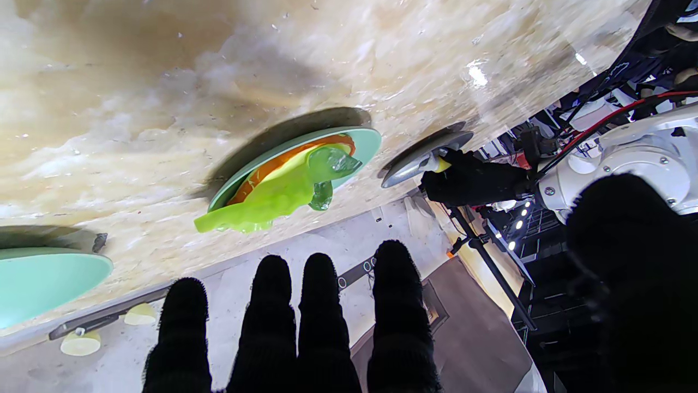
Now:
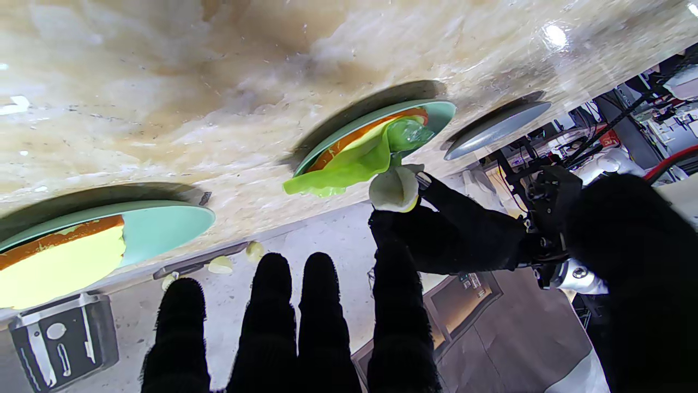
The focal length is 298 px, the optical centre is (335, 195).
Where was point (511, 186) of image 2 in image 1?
[449, 210]
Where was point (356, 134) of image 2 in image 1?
[275, 162]
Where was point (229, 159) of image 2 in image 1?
[120, 194]
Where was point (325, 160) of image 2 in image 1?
[245, 192]
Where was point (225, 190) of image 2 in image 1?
[127, 230]
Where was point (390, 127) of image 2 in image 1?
[312, 155]
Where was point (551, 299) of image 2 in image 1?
[493, 318]
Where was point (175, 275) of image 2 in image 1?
[80, 332]
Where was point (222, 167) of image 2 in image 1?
[113, 203]
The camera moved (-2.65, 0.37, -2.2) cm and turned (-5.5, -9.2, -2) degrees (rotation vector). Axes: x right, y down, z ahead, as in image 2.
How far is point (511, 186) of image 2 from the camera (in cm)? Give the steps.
In image 1: (449, 210)
Lens distortion: small
Without the rotation = (449, 210) rotated by (5.5, 9.2, 2) degrees = (508, 187)
Disparity in x = 508 - 511 = -3 px, too small to triangulate
Estimated depth: about 123.6 cm
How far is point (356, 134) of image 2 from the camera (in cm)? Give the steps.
In image 1: (275, 162)
Lens distortion: small
Without the rotation = (275, 162) rotated by (5.5, 9.2, 2) degrees = (325, 132)
Disparity in x = 325 - 356 = -31 px
Pixels from centre = 325 - 335 = -10 px
Depth = (focal length * move right - pixels from centre * move ahead) / disparity = (298 * (-2.65) - (-10) * (-2.2)) / (-31) = (-789.7 - 22) / (-31) = -811.7 / (-31) = 26.2 cm
